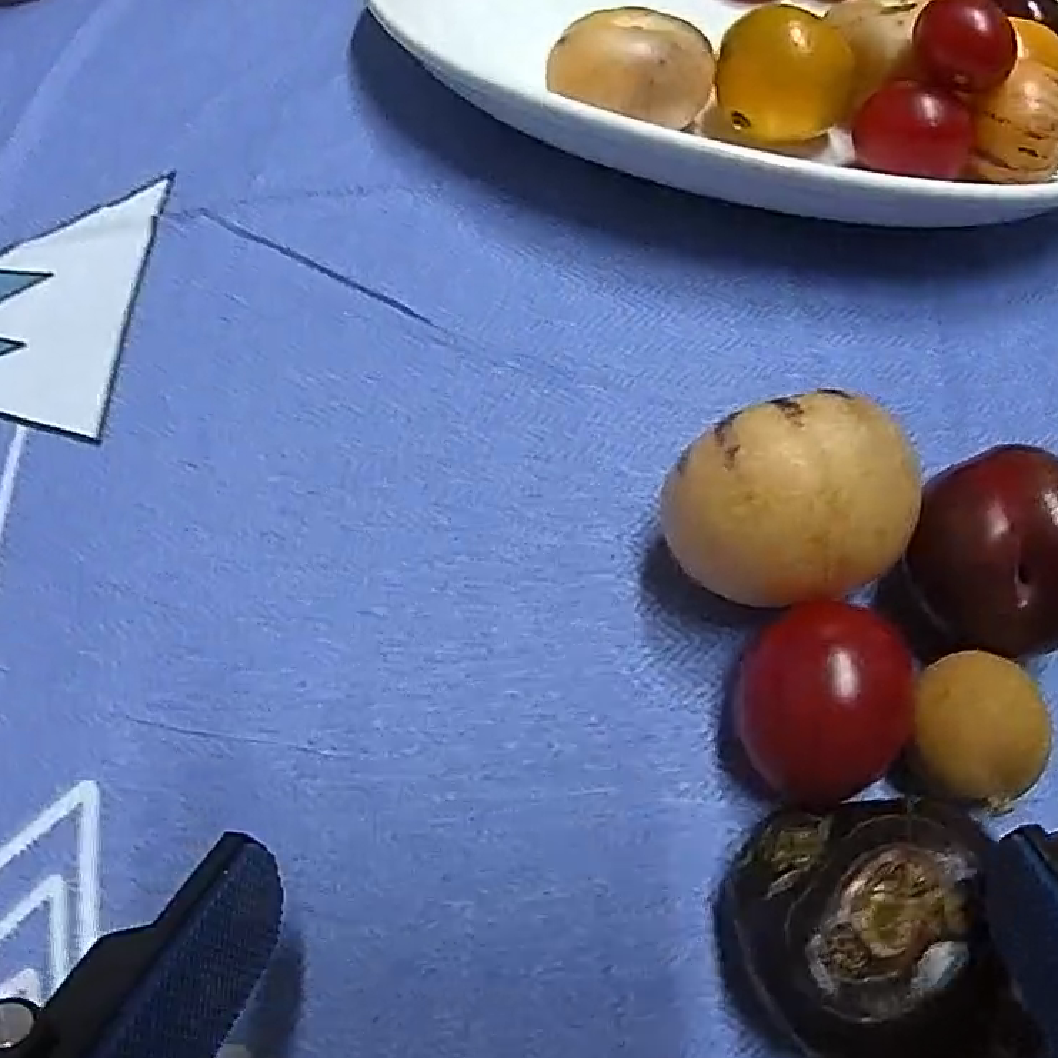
<question>Tell me how wide the red tomato @ 820,710 is. Use centimeters.</question>
<answer>2.9 centimeters</answer>
<question>Tell me the distance from the camera to the red tomato @ 820,710. Use centimeters.</question>
<answer>13.3 centimeters</answer>
